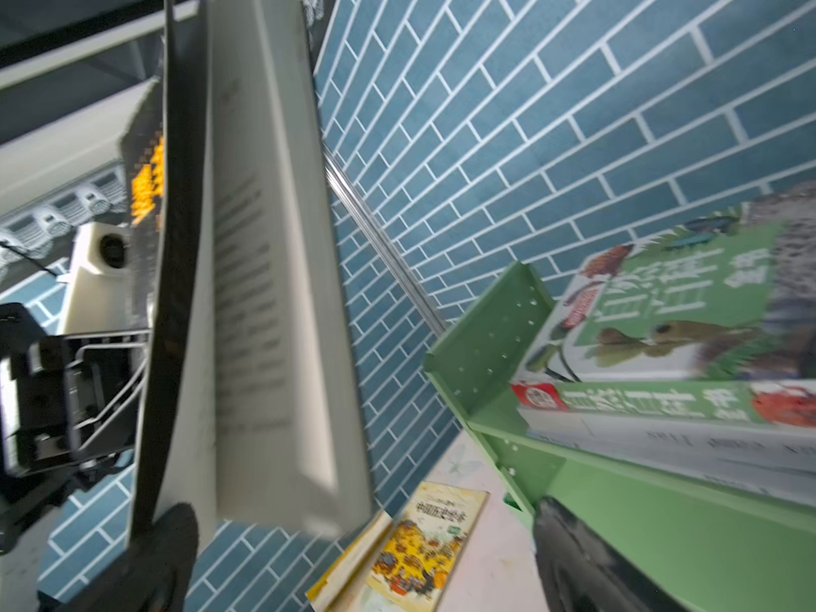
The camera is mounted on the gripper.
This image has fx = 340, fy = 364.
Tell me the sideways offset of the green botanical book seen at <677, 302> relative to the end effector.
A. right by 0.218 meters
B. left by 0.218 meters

A

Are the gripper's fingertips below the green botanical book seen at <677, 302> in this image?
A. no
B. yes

B

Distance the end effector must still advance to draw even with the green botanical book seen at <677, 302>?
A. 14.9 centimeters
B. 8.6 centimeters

A

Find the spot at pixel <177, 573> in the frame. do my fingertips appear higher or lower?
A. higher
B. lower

A

